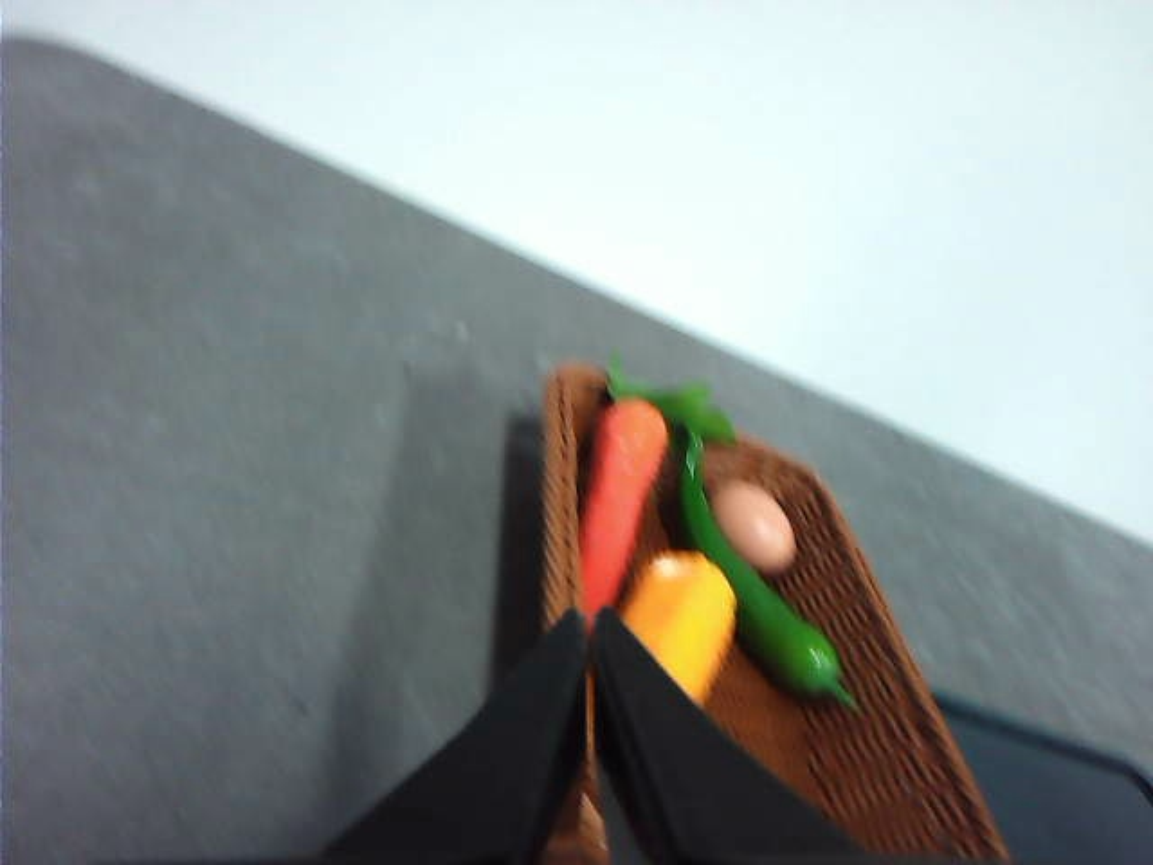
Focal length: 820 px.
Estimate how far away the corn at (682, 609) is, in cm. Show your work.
Physical size ≈ 5.4 cm
Opposite edges: (642, 566), (725, 656)
Size in pixels = sqrt((725 - 642)^2 + (656 - 566)^2) = 122 px
Distance = focal length * physical size / size in pixels = 820 * 5.4 / 122 = 36.3 cm
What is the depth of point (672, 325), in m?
0.813
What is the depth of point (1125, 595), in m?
0.827
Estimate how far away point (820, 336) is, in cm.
84.8
